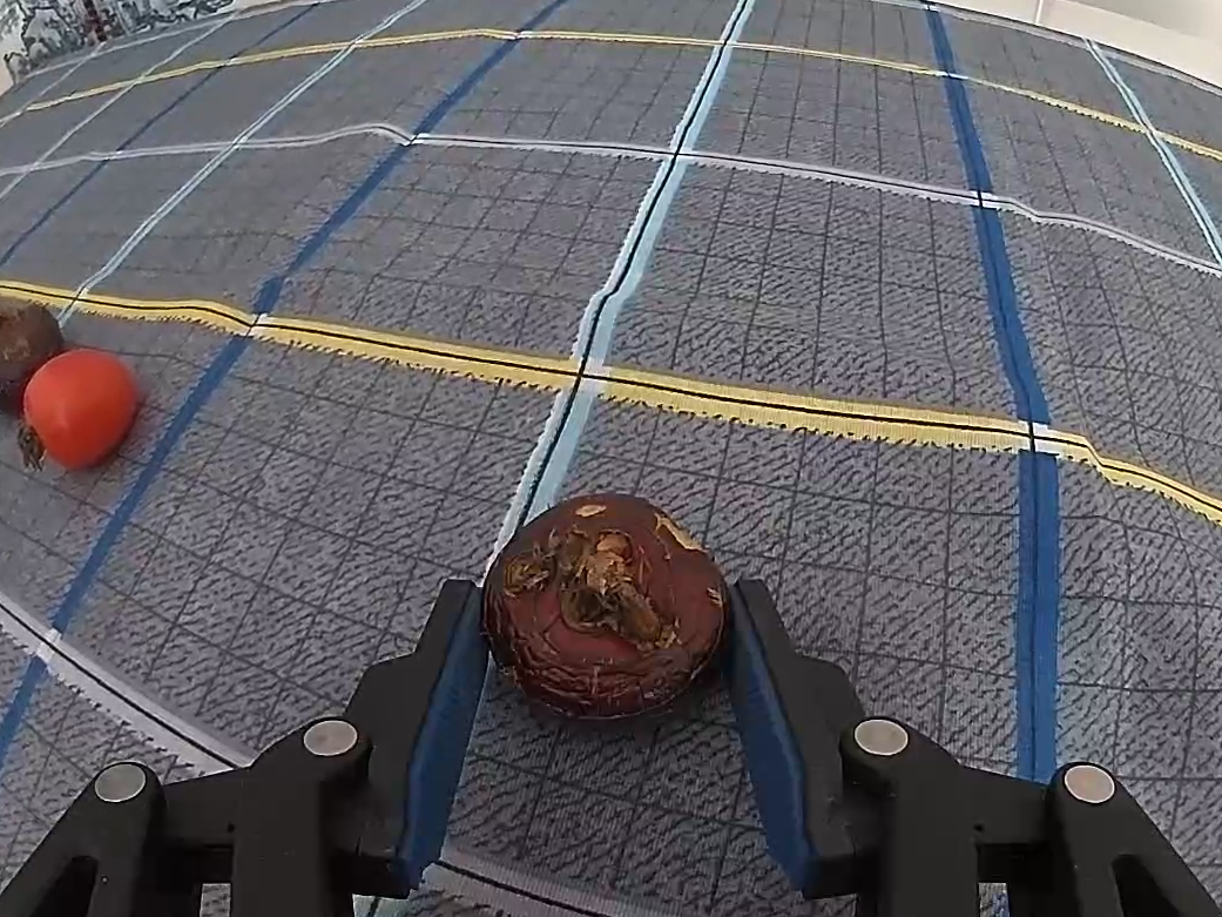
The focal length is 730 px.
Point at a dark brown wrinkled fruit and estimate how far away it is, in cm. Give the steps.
Pixel: (605, 621)
Edges: (514, 679), (694, 539)
Apparent size = sqrt((694 - 514)**2 + (679 - 539)**2) = 228 px
True size ~ 3.6 cm
Depth = focal length * true size / apparent size = 730 * 3.6 / 228 = 11.5 cm
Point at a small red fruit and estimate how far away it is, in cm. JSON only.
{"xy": [79, 406], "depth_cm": 15.3}
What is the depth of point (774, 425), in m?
0.156
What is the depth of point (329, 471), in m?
0.159
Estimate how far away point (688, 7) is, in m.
0.342
